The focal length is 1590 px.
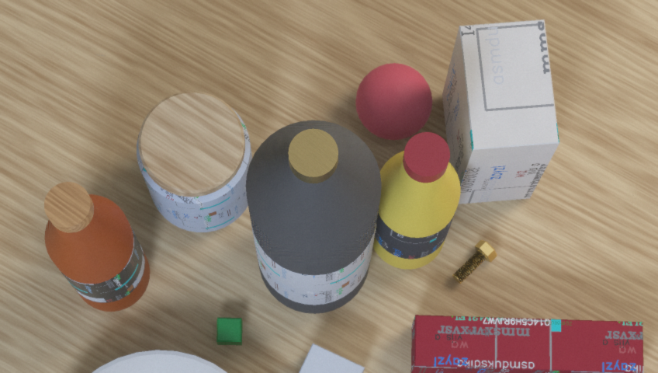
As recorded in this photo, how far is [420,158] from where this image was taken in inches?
40.89

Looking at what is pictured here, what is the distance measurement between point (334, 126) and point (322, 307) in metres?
0.230

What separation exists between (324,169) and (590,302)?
0.376m

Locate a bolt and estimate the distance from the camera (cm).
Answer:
(476,260), 124.6 cm

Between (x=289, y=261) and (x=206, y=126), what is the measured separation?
0.146 metres

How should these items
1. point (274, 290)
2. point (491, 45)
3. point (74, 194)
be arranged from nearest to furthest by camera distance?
point (74, 194), point (491, 45), point (274, 290)

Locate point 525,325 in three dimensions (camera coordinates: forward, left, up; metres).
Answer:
(1.198, -0.148, -0.105)

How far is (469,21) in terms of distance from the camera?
1.307 m

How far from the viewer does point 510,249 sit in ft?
4.135

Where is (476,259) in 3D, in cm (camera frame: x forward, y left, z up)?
(124.6, -11.6, -5.7)

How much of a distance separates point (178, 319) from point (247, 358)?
62 mm

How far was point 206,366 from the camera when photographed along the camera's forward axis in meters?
1.191

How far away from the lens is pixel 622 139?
1.283m

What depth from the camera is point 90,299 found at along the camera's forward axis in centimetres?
120.3

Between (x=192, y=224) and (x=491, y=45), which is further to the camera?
(x=192, y=224)

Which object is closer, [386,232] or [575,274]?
[386,232]

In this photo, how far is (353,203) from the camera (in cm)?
100.4

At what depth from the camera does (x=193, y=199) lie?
1162 mm

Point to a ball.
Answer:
(393, 101)
